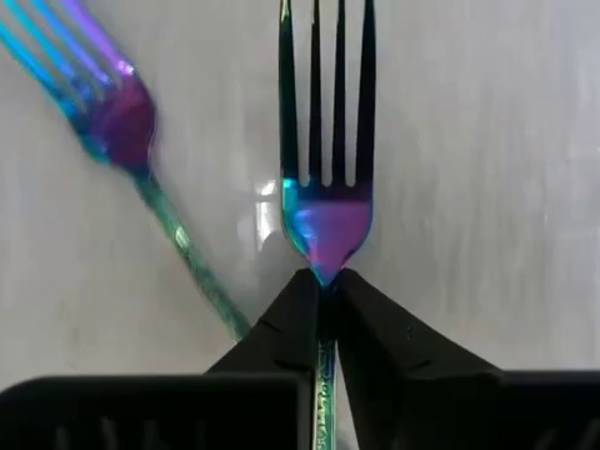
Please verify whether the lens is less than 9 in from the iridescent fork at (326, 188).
yes
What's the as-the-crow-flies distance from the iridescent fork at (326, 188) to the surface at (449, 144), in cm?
approximately 3.6 cm
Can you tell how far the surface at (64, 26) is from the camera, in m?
approximately 0.116 m
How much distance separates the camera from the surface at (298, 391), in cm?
approximately 3.5 cm
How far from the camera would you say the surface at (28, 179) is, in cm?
approximately 12.1 cm
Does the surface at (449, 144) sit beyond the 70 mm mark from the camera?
yes
